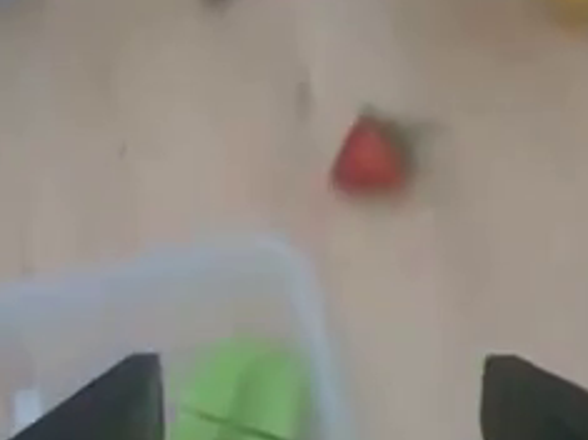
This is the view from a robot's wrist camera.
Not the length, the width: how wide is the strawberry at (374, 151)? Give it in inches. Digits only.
1.2
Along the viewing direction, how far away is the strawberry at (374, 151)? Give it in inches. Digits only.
13.9
